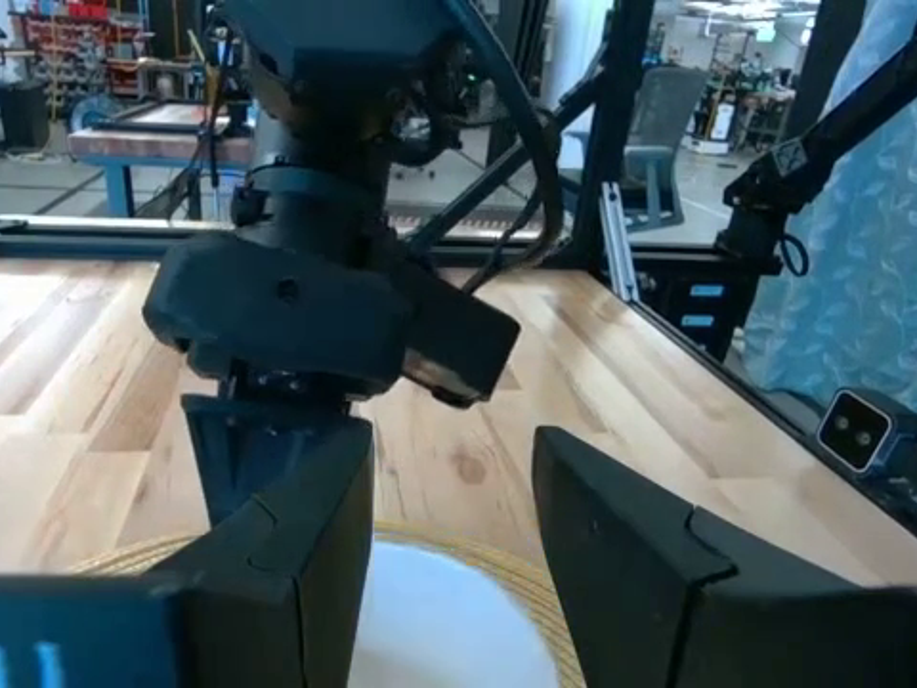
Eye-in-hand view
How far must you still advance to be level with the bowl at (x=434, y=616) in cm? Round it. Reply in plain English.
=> In the pointing direction, the distance still to close between the jaws and the bowl at (x=434, y=616) is 8cm.
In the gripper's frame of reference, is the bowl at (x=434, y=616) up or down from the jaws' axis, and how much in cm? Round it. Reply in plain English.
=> The TCP, moving up or down in the tool frame to center on the bowl at (x=434, y=616), needs to go 11cm down.
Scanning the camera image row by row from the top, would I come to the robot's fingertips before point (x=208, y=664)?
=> Yes.
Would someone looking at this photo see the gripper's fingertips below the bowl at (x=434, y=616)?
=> No.
